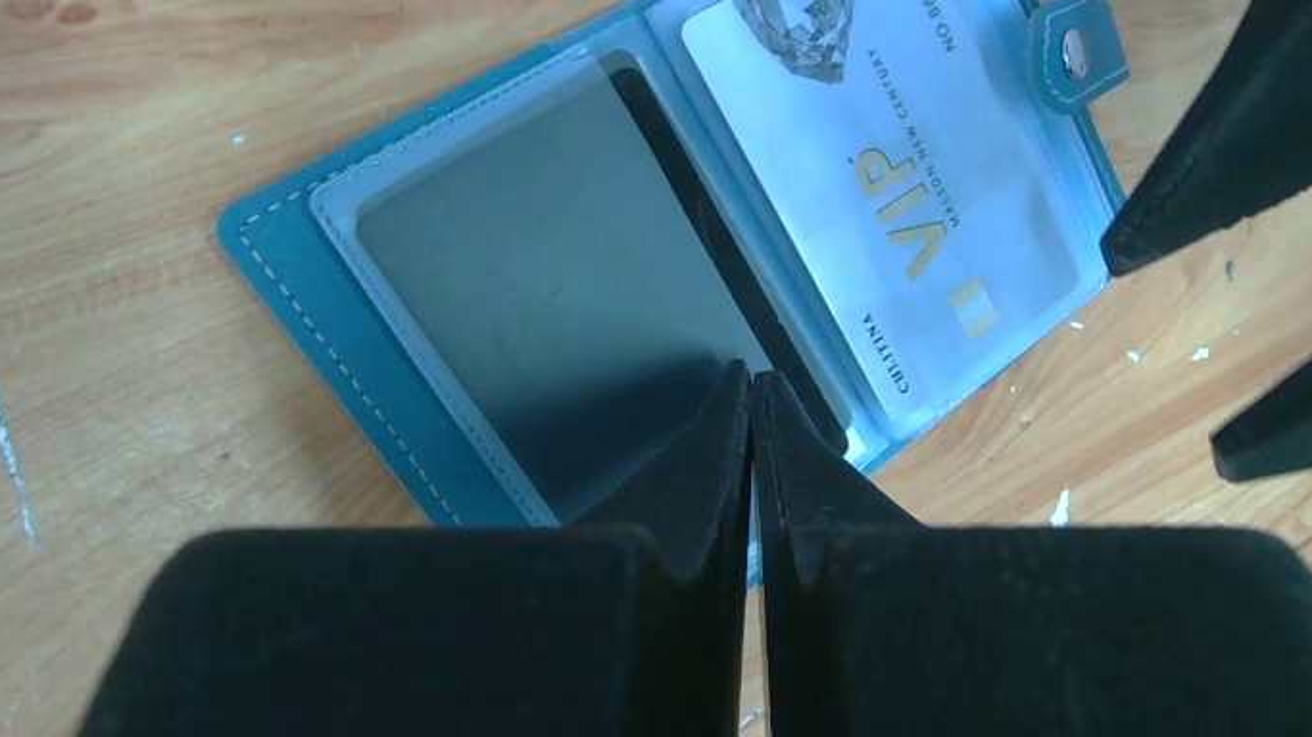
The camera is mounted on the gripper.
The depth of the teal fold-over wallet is 15.2 cm.
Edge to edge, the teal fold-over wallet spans 8.4 cm.
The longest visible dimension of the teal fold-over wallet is 16.3 cm.
